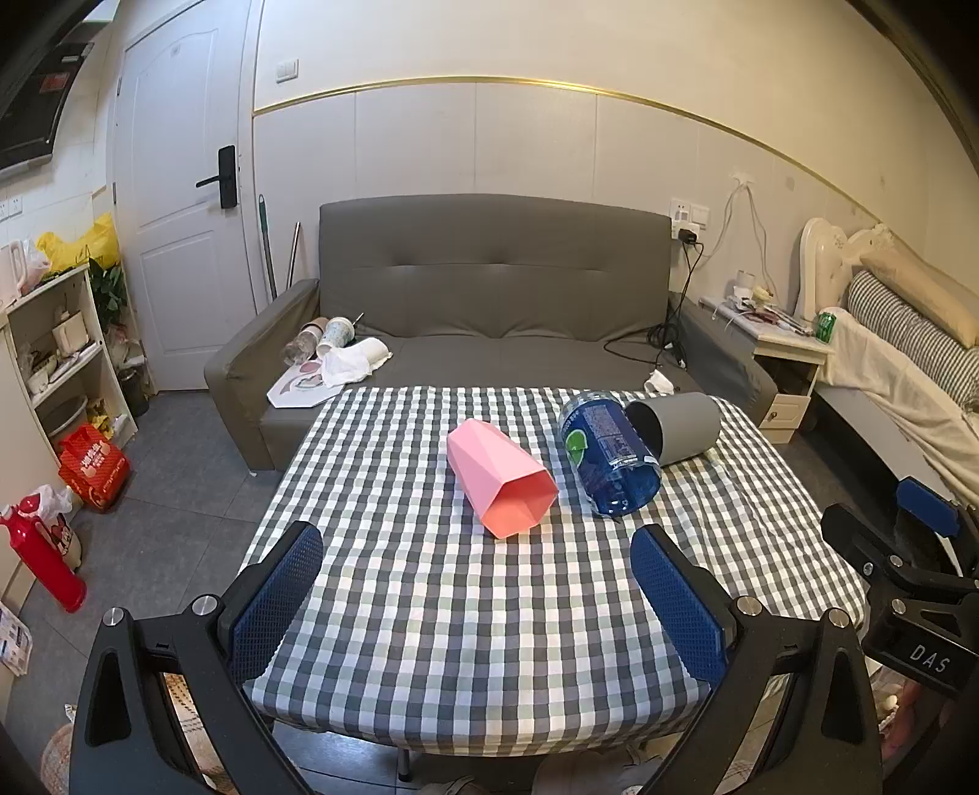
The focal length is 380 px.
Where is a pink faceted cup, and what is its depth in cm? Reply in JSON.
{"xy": [499, 477], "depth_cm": 26.6}
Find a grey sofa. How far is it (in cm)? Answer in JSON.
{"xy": [490, 288], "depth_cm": 110.7}
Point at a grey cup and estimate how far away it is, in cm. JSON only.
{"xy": [677, 428], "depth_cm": 32.7}
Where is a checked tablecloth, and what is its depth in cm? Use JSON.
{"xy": [465, 624], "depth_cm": 22.7}
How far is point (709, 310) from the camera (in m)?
1.189
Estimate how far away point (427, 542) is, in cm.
28.6
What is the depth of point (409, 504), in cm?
32.0
